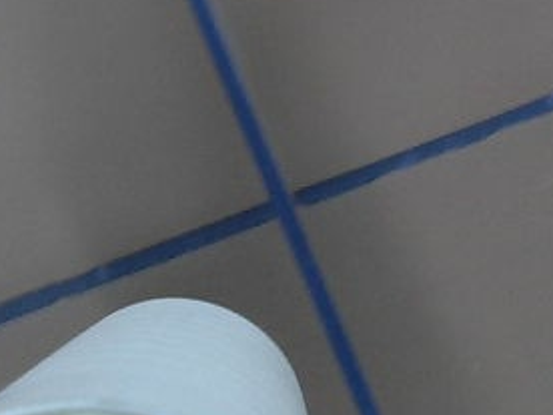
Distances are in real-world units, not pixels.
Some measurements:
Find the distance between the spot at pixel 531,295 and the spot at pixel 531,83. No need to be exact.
~12 centimeters
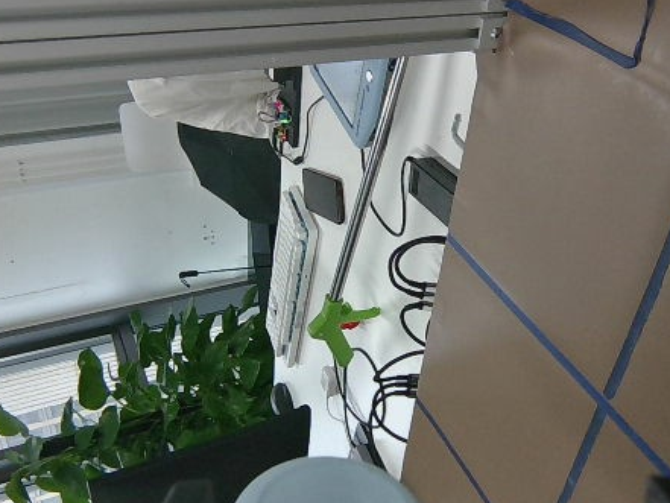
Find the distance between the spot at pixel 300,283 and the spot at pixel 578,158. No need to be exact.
~90 centimeters
